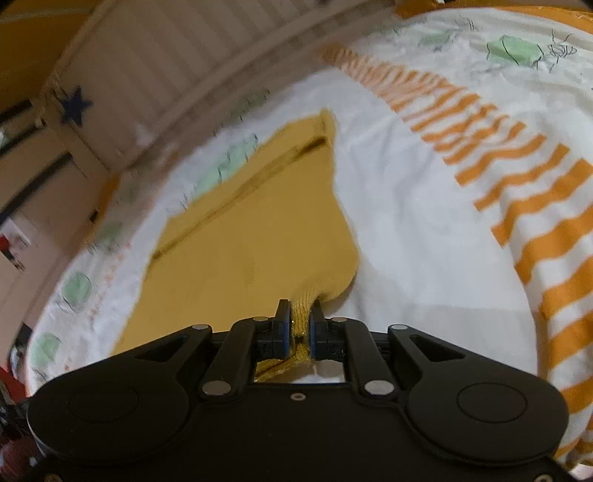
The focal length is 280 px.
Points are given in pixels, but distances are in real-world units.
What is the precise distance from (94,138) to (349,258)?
1.64 metres

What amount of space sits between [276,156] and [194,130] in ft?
3.16

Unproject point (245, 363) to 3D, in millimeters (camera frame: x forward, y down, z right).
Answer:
(68, 31, -15)

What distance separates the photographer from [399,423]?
0.147 ft

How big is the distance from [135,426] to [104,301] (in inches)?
26.72

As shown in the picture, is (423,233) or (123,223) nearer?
(423,233)

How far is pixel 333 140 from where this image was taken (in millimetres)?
350

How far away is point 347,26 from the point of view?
2.959ft

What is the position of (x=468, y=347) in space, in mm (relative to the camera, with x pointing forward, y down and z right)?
(112, 51, 83)

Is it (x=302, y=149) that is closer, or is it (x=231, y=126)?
(x=302, y=149)

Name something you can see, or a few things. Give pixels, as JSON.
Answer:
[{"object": "dark blue star", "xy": [76, 106]}]

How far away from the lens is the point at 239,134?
0.76 m

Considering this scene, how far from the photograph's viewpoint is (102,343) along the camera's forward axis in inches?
14.91

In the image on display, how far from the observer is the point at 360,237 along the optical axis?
0.670 feet

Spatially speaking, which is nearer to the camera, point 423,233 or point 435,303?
point 435,303

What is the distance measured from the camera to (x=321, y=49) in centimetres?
88.6

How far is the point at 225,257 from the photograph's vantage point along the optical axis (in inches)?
12.14

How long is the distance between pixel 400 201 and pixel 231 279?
17.3 centimetres
